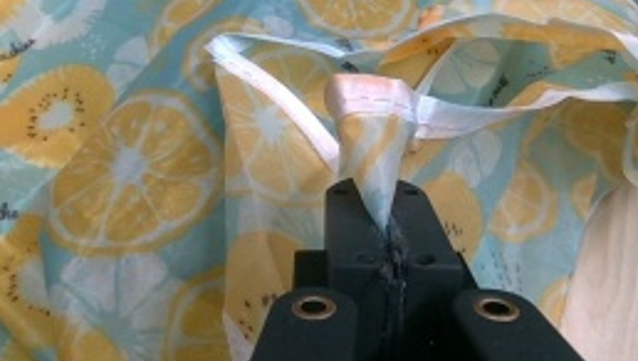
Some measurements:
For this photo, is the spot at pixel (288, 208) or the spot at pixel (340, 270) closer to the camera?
The spot at pixel (340, 270)
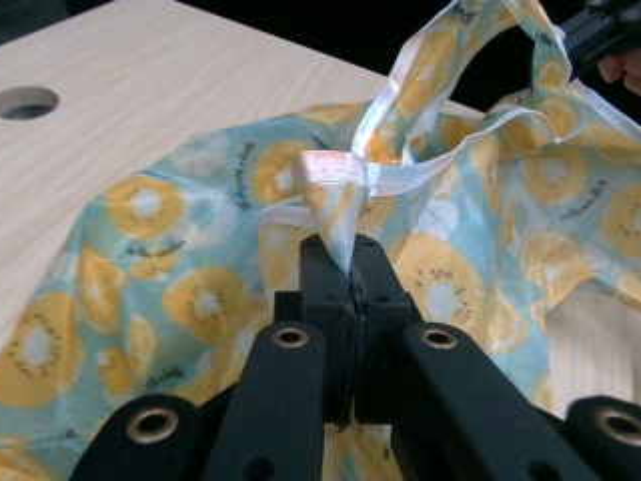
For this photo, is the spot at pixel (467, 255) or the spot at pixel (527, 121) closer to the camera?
The spot at pixel (467, 255)
